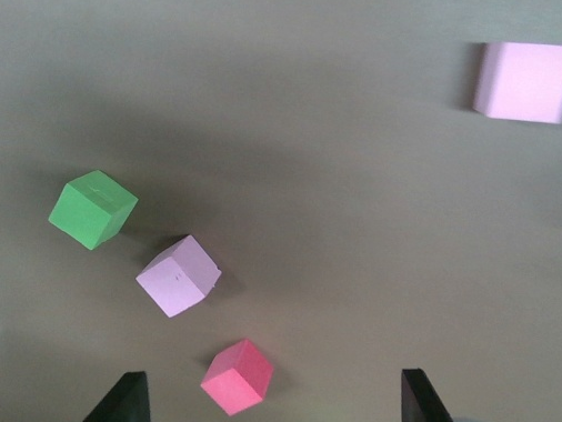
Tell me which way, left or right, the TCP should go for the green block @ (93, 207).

left

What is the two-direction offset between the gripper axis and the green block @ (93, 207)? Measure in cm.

left by 21 cm, up by 4 cm

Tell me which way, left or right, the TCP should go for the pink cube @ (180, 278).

left

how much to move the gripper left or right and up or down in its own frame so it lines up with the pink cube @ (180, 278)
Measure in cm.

left by 13 cm, down by 4 cm

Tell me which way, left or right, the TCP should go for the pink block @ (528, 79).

right

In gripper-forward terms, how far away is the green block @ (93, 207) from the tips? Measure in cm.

31 cm

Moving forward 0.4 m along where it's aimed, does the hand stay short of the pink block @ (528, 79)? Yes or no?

no

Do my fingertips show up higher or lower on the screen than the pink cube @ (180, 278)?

lower

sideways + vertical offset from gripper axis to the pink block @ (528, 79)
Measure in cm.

right by 20 cm, up by 15 cm

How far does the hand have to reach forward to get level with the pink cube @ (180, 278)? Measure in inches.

12 in

